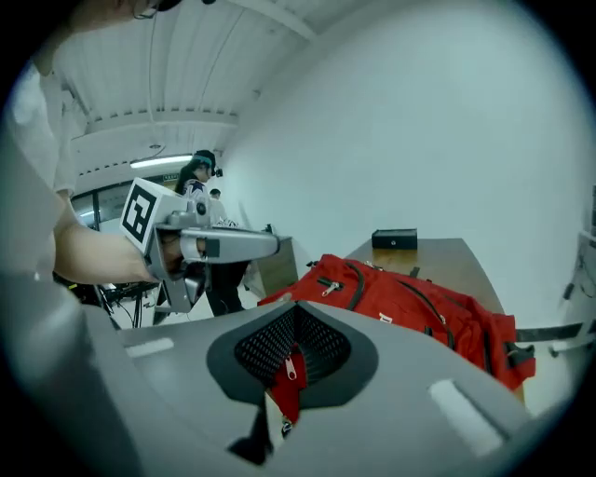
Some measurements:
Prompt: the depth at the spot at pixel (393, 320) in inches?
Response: Estimated at 6.6 inches.

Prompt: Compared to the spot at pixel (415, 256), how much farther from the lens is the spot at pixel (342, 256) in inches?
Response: By about 26.5 inches.

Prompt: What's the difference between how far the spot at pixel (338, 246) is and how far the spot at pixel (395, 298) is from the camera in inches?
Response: Around 39.3 inches, I think.

